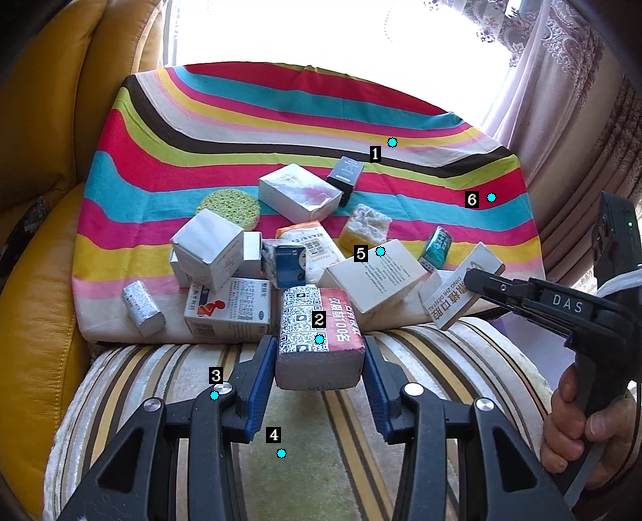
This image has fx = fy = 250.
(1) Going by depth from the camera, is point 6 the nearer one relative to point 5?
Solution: No.
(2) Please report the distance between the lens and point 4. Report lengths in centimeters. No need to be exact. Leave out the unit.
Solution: 10
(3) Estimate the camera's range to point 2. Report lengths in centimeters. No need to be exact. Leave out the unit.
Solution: 11
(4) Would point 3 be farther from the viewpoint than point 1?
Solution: No.
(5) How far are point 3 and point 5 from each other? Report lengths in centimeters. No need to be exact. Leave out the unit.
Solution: 20
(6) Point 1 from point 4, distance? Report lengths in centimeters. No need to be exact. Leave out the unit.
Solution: 67
